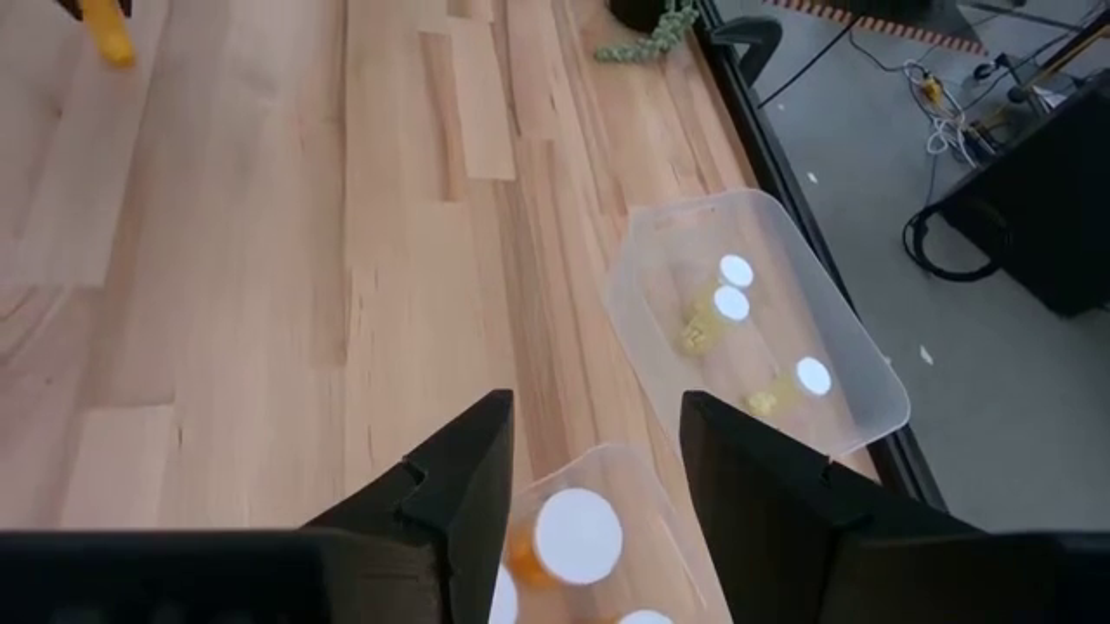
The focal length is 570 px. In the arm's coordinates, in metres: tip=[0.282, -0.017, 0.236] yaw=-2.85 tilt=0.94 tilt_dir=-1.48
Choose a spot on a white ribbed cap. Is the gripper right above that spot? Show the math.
White ribbed cap: pixel (737, 274)
Going straight down, the gripper lands at: (454, 574)
Offset right in the picture ≈ 0.176 m
Offset up in the picture ≈ 0.193 m
Picture right, in the arm's axes = (cos(yaw), sin(yaw)) = (cos(-2.85), sin(-2.85)) = (-0.958, -0.287)
Picture up, in the arm's axes = (-sin(yaw), cos(yaw)) = (0.287, -0.958)
Move = offset right × picture right + offset up × picture up = 0.176 × (-0.958, -0.287) + 0.193 × (0.287, -0.958) = (-0.113, -0.235) m
Goal = tip + move = (0.282, -0.017) + (-0.113, -0.235) = (0.169, -0.252) m
Distance to move = √((-0.113)² + (-0.235)²) = 0.261 m
Lined up (within 0.02 m)? 0.261 ≥ 0.02, so no
